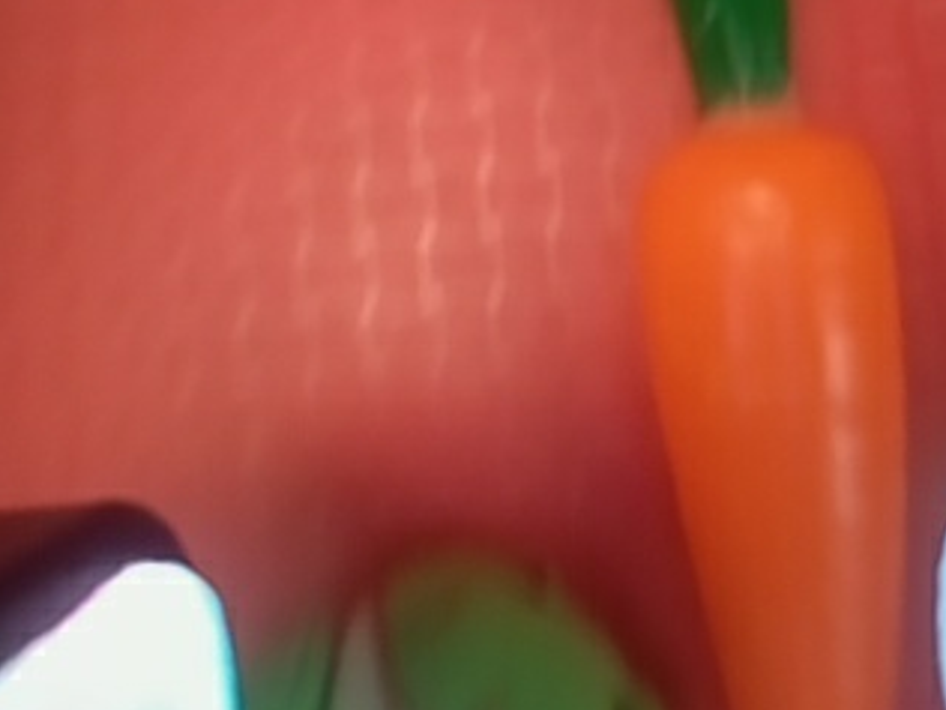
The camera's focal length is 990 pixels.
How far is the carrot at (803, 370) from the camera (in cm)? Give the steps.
Real size ≈ 2.7 cm
Edges: (654, 388), (901, 359)
Size in the image = sqrt((901 - 654)^2 + (388 - 359)^2) = 249 px
Depth = focal length * real size / size in the image = 990 * 2.7 / 249 = 10.7 cm
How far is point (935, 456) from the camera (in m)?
0.125
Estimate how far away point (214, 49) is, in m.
0.131
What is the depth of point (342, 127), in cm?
13.0
